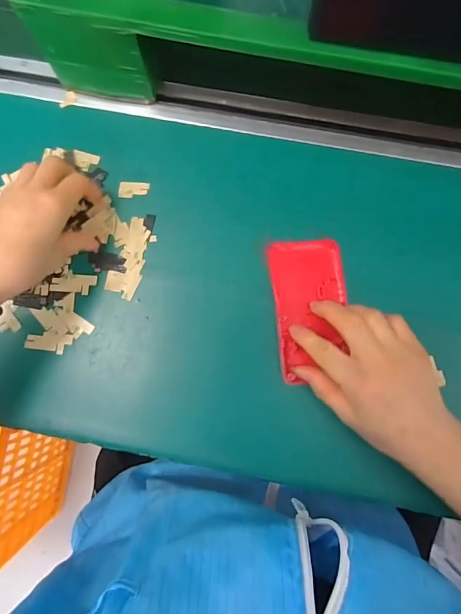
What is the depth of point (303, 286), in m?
0.34
